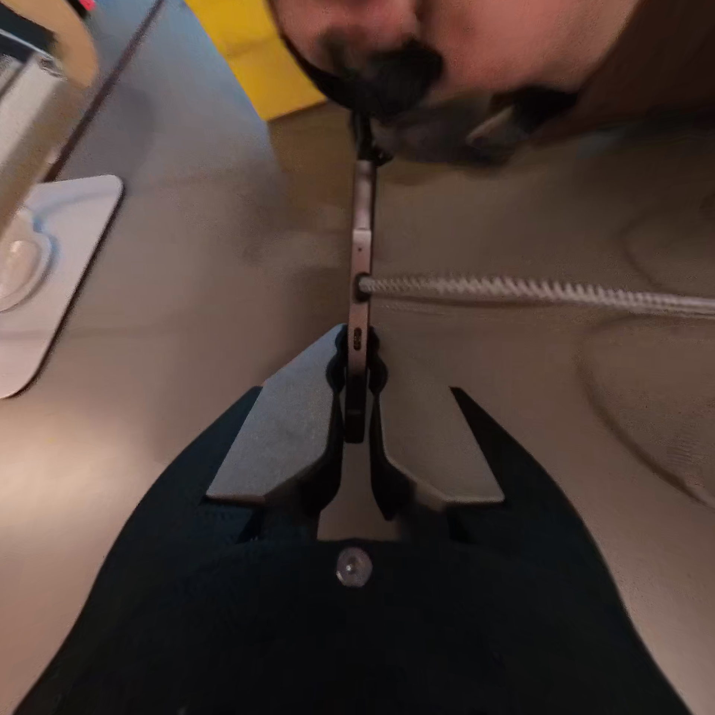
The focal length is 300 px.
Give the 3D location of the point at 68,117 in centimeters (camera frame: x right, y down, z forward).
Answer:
(-20.2, -16.8, 21.0)

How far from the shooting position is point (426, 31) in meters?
0.086

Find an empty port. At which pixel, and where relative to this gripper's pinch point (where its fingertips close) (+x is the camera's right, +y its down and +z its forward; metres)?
(356, 339), offset (0.000, 0.008, -0.043)

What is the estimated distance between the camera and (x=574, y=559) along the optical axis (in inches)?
2.13

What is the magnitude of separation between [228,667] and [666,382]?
18.7cm

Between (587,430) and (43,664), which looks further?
(43,664)

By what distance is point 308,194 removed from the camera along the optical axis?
0.752ft

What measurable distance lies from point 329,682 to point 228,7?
318 millimetres

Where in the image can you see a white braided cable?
(541, 292)

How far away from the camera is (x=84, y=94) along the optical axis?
0.219 m

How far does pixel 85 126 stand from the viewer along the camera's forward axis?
35.2 cm

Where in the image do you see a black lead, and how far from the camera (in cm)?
(363, 135), 10.1 cm

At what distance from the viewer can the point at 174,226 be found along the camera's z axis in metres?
0.256

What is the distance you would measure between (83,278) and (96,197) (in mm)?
93

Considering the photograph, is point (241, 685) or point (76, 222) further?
point (76, 222)

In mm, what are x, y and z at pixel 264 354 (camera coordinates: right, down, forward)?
(-60, -2, 193)

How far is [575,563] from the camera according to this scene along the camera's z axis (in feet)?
0.176

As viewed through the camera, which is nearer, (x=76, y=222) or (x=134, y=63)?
(x=76, y=222)

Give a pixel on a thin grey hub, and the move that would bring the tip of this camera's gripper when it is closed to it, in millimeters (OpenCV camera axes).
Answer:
[362,247], offset (2, -23, -49)

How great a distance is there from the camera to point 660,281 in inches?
5.89

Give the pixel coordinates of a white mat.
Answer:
(58, 270)

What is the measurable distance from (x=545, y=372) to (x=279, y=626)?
0.153m
